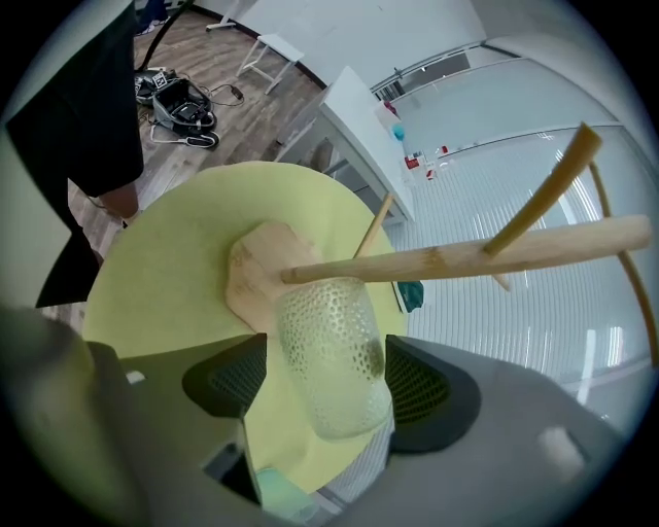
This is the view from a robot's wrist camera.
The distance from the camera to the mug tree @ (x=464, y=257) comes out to 0.069 m.
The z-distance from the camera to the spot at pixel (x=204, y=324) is 0.130 m.
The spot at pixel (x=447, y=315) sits 0.482 m from the camera.
